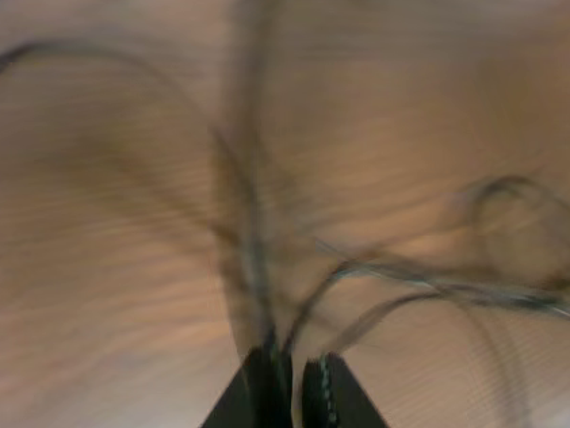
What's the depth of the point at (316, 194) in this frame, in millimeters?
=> 358mm.
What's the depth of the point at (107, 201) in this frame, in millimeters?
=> 296mm.
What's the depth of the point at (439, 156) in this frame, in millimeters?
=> 421mm.
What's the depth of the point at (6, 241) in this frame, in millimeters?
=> 268mm.
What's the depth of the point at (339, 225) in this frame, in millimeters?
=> 357mm.
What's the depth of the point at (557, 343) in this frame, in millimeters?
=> 410mm.
